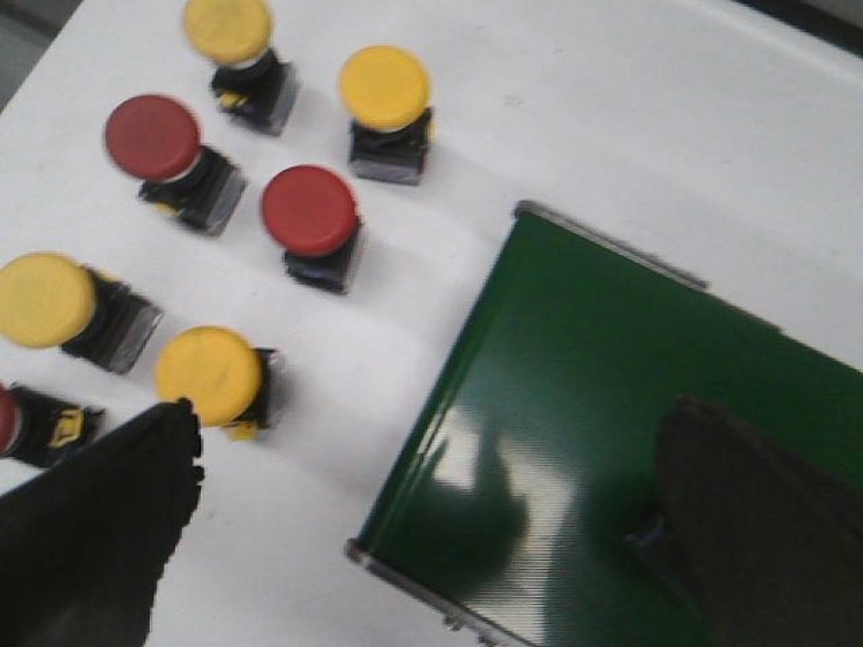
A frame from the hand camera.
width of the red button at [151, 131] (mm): 37
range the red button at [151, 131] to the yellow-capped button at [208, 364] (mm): 97
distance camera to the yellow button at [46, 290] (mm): 250
